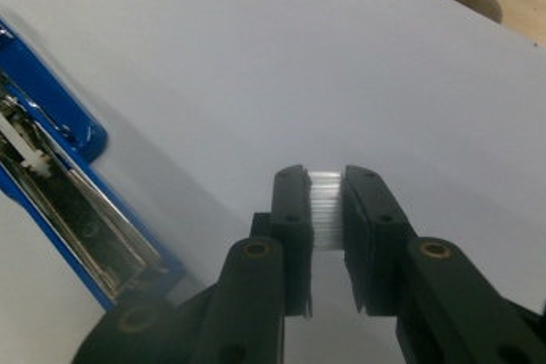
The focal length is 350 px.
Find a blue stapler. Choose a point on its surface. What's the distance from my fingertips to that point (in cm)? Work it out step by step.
Where the fingertips would meet: at (320, 192), depth ≈ 11.2 cm
Blue stapler: at (30, 137), depth ≈ 13.4 cm
Ahead = object depth − fingertip depth = 13.4 − 11.2 = 2.2 cm
Right of the fingertips ≈ -11.2 cm
Down from the fingertips ≈ -2.0 cm
Total distance = √(ahead² + right² + down²) = √(2.2² + (-11.2)² + (-2.0)²) = 11.6 cm
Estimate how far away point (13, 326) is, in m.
0.139
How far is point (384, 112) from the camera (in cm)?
16.7
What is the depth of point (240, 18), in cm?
19.4
